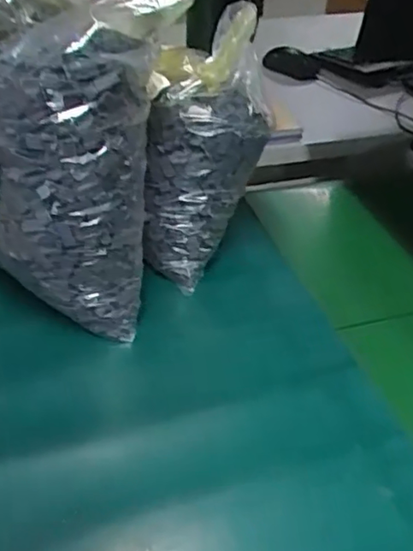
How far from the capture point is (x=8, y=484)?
1.379 feet

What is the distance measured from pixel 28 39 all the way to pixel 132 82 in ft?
0.28

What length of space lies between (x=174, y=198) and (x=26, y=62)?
7.17 inches

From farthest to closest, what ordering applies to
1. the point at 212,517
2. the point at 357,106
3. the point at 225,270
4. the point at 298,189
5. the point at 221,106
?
the point at 357,106, the point at 298,189, the point at 225,270, the point at 221,106, the point at 212,517

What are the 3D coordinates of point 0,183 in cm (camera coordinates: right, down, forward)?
(-16.3, -7.2, 46.7)

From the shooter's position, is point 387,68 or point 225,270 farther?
point 387,68

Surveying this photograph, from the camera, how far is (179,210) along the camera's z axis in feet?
1.85

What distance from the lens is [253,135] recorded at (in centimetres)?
55.1

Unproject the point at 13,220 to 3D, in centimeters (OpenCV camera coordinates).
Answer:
(-15.7, -4.5, 48.0)

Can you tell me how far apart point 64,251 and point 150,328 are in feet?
0.37

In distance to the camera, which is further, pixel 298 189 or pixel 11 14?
pixel 298 189

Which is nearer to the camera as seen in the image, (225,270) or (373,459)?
(373,459)

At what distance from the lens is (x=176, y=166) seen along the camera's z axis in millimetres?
542

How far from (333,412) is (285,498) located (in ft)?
0.29

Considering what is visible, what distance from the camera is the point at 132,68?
44.6 cm

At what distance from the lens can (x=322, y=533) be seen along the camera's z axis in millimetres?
392

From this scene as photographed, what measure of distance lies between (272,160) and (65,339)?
1.412ft

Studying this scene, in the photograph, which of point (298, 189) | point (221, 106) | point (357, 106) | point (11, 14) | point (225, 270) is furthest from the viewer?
point (357, 106)

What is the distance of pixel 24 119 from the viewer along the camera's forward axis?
430mm

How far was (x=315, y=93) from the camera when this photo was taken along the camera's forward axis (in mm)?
942

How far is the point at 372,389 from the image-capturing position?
48.8cm

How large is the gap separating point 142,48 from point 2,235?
193 millimetres

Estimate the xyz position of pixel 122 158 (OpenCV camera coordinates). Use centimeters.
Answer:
(-6.6, -9.2, 47.0)
